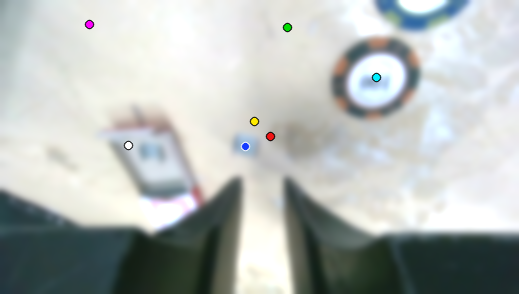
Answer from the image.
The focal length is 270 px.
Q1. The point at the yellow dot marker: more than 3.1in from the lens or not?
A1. Yes.

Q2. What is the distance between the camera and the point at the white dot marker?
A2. 6.7in.

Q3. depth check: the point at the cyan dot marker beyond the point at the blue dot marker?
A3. No.

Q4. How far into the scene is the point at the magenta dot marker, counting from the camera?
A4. 5.0in.

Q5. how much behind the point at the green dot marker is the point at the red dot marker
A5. 1.4in.

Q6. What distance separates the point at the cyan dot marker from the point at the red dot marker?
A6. 2.5in.

